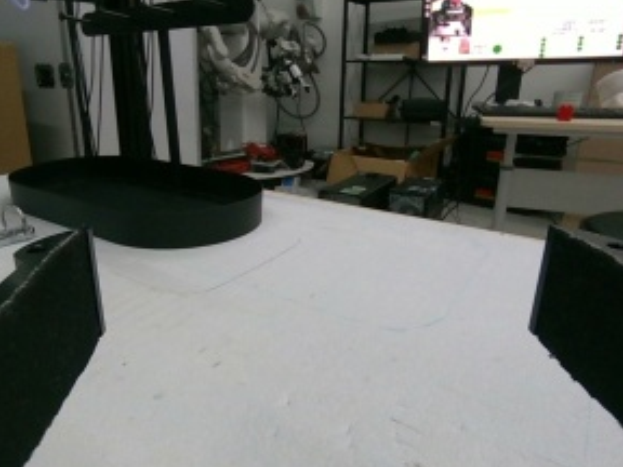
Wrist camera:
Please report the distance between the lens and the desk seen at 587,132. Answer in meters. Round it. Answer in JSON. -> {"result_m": 1.21}
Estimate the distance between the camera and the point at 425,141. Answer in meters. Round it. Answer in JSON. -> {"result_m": 3.00}
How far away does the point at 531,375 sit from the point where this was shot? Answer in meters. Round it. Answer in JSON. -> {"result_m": 0.23}
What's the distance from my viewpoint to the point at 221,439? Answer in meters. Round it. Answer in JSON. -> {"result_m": 0.18}
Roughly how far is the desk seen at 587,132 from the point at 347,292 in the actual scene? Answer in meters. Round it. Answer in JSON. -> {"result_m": 1.16}
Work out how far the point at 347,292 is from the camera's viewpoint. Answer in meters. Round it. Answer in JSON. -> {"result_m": 0.30}
